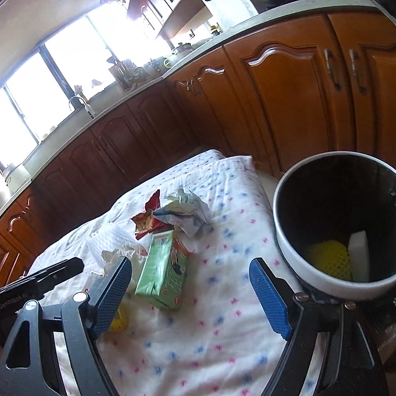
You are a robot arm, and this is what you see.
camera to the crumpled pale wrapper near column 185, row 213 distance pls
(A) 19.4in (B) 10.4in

(B) 10.4in

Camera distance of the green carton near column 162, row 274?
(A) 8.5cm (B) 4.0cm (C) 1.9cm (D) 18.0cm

(D) 18.0cm

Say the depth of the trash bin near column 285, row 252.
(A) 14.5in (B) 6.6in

(B) 6.6in

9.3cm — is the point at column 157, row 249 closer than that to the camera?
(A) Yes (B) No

(B) No

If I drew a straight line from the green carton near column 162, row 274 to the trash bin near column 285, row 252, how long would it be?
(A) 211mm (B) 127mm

(B) 127mm

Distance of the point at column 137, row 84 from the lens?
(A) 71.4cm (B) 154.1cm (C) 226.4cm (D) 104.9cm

(B) 154.1cm

